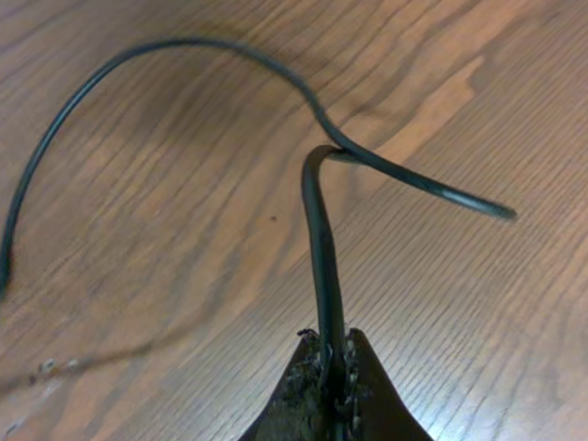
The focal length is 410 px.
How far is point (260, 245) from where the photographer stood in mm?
245

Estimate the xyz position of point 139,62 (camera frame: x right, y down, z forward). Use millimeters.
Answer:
(-92, -94, 250)

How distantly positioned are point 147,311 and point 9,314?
0.075 m

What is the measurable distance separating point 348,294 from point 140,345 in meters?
0.123

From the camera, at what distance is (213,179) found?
0.247 meters

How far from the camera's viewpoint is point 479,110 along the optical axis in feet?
0.836

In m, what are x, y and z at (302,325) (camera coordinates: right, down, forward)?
(0.006, 0.062, 0.242)

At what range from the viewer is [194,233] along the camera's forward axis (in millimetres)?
244

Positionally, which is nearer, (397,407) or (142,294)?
(397,407)

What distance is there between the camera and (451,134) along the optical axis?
0.830 feet

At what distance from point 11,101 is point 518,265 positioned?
319 millimetres

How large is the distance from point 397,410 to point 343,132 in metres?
0.207

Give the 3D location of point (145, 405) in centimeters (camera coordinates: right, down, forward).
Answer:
(-8.4, 10.4, 23.7)

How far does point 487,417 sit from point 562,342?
0.222ft

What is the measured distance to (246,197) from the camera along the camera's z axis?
24.7cm

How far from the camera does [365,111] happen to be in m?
0.252

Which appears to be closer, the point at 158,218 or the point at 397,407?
the point at 397,407

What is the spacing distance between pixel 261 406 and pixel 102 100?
0.202 metres

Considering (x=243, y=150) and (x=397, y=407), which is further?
(x=243, y=150)

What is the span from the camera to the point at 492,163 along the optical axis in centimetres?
25.3

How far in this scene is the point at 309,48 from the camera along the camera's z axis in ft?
0.833
